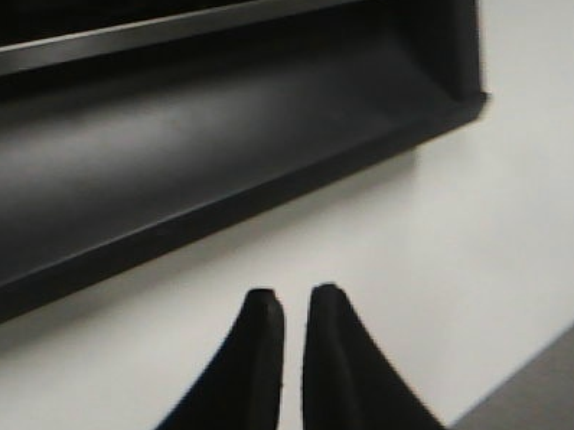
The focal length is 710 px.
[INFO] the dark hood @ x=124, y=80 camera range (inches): 15.9
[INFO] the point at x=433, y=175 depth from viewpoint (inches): 25.3
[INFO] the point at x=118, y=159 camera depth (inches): 15.5
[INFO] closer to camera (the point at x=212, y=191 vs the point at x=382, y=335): point at x=212, y=191
